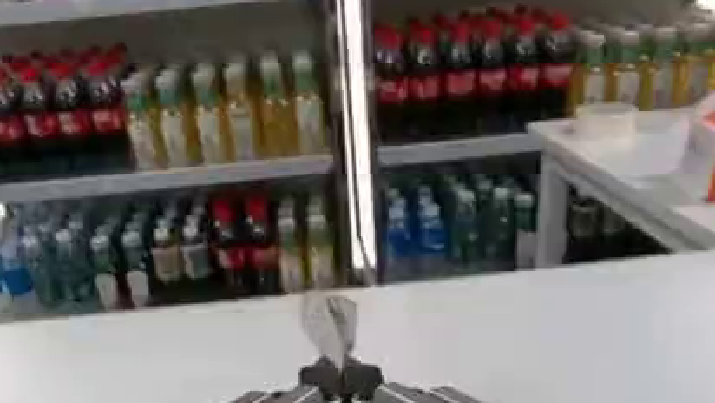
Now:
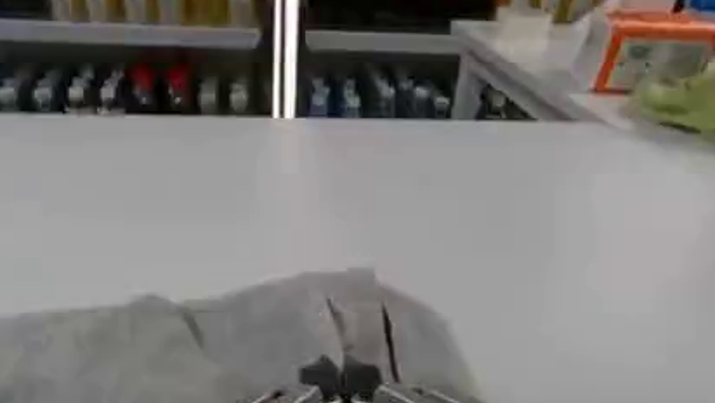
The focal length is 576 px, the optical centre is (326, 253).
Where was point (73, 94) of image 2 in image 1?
[159, 236]
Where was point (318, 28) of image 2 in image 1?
[389, 145]
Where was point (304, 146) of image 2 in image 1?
[400, 329]
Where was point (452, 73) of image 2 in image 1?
[531, 167]
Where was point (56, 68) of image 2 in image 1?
[142, 210]
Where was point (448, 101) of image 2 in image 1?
[531, 199]
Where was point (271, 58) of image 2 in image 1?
[346, 182]
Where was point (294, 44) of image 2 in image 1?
[367, 167]
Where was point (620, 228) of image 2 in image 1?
out of view
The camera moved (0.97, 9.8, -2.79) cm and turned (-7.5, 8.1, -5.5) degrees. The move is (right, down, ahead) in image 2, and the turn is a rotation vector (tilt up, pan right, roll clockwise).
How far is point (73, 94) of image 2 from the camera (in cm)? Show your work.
Match in image 1: (159, 236)
Lens distortion: small
Without the rotation = (159, 236) rotated by (7.5, -8.1, 5.5) degrees = (69, 136)
Shift in y = 136 - 94 = 42 px
Pixels from centre = 136 - 253 = -117 px
Depth = (focal length * move down - pixels from centre * move ahead) / shift = (576 * 9.8 - (-117) * (-2.79)) / 42 = (5644.8 - 326.43) / 42 = 5318.37 / 42 = 126.6 cm
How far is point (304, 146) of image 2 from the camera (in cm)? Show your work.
Match in image 1: (400, 329)
Lens distortion: small
Without the rotation = (400, 329) rotated by (7.5, -8.1, 5.5) degrees = (314, 256)
Shift in y = 256 - 146 = 110 px
Pixels from centre = 256 - 253 = 3 px
Depth = (focal length * move down - pixels from centre * move ahead) / shift = (576 * 9.8 - 3 * (-2.79)) / 110 = (5644.8 - (-8.37)) / 110 = 5653.17 / 110 = 51.4 cm
